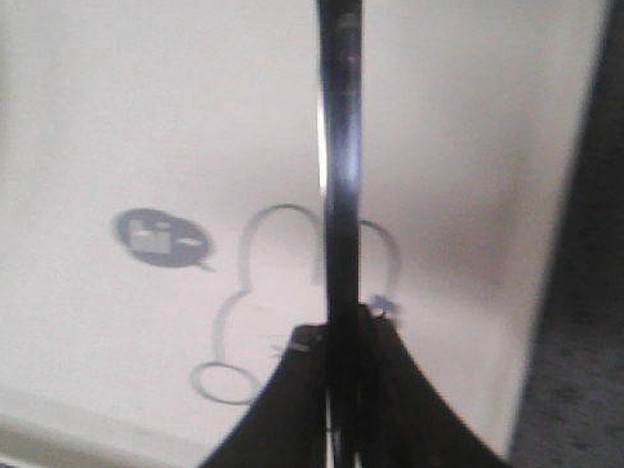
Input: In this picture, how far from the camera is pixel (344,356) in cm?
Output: 10.2 centimetres
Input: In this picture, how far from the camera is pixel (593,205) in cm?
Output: 18.0 centimetres
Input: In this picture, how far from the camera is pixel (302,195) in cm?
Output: 19.3 centimetres
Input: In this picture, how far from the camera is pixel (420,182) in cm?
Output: 18.6 centimetres
